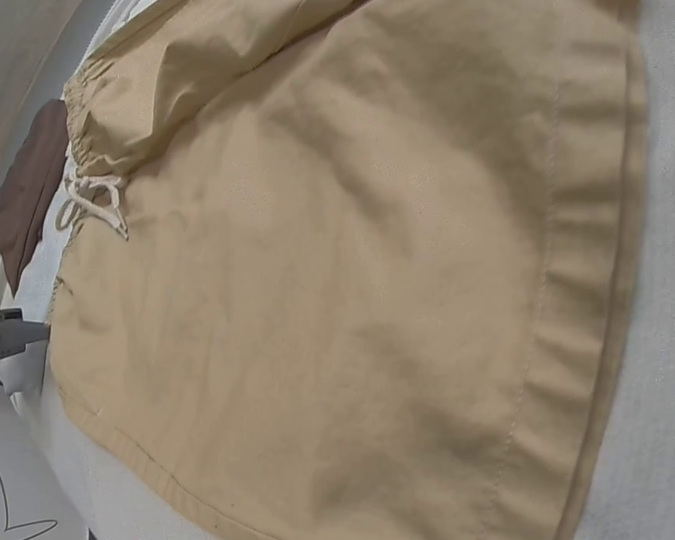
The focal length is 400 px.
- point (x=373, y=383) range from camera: 133 mm
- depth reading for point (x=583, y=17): 112 mm
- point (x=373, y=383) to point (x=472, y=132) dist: 92 mm
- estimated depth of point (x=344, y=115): 181 mm
